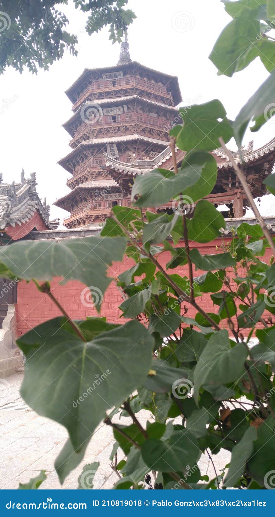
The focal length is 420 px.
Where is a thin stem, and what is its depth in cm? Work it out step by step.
Pixel: (62, 310)
Endpoints: (35, 282), (86, 342)
Size in pixels = sqrt((86 - 35)^2 + (342 - 282)^2) = 79 px
Real size ≈ 5.0 cm
Depth = focal length * real size / size in pixels = 420 * 5.0 / 79 = 26.6 cm
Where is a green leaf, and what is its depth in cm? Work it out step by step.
Pixel: (83, 373)
Endpoints: (21, 394), (152, 347)
Size in pixels = sqrt((152 - 21)^2 + (394 - 347)^2) = 139 px
Real size ≈ 8.8 cm
Depth = focal length * real size / size in pixels = 420 * 8.8 / 139 = 26.6 cm
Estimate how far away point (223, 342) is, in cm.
27.3
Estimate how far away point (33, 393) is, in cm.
26.3
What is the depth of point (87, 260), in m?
0.261
